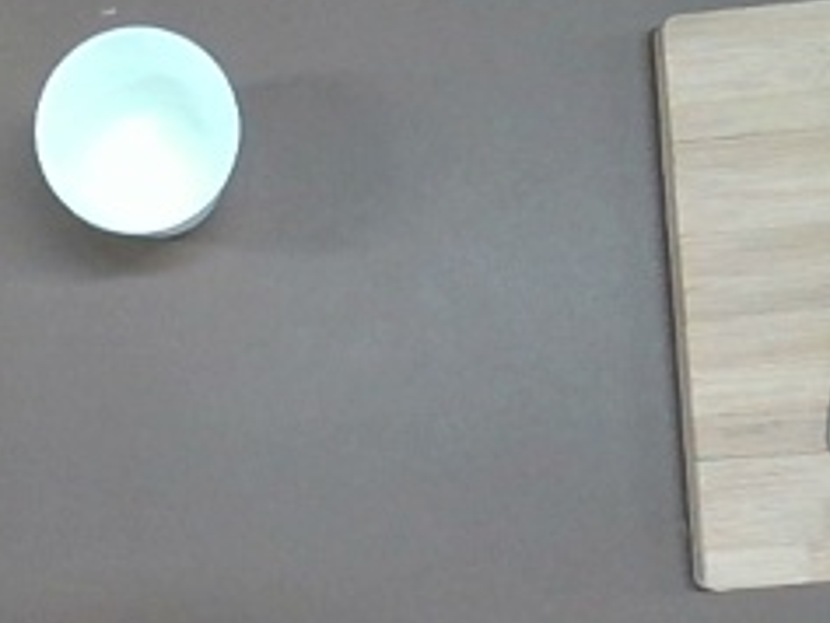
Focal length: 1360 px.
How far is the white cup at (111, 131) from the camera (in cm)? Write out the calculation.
Physical span ≈ 7.8 cm
Endpoints: (36, 131), (239, 131)
Span in the image = 239 - 36 = 203 px
Depth = focal length × physical span / span in the image = 1360 × 7.8 / 203 = 52.3 cm
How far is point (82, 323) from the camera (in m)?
0.59
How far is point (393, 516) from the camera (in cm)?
58.6
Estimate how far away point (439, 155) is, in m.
0.58
